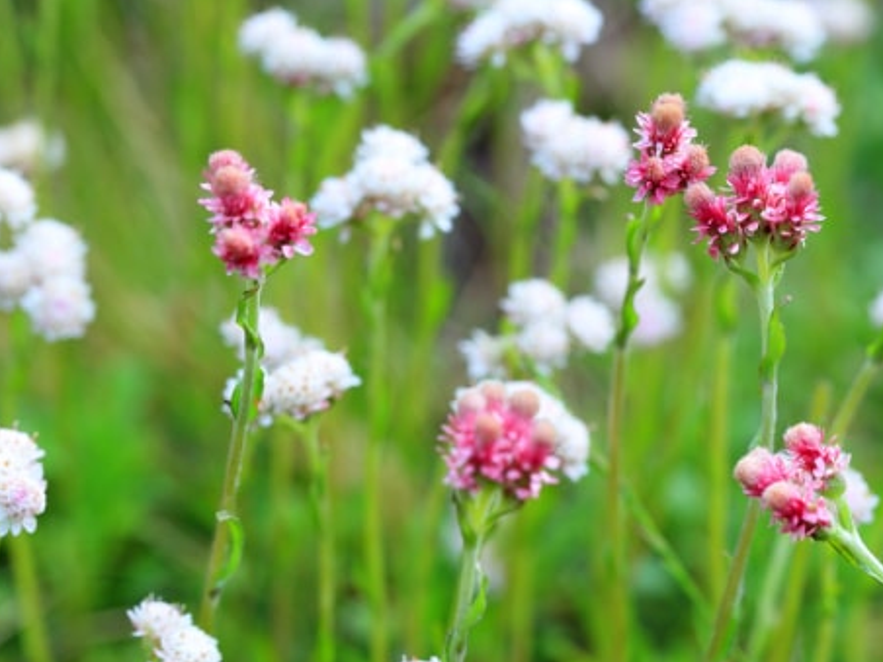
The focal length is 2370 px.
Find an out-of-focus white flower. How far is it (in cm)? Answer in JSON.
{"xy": [770, 94], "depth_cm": 35.7}
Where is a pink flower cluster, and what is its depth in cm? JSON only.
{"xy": [756, 204], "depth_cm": 29.1}
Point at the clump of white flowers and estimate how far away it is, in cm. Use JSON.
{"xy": [727, 12], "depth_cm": 38.5}
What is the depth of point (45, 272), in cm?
35.2
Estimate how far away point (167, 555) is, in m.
0.465
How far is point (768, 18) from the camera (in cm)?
38.3
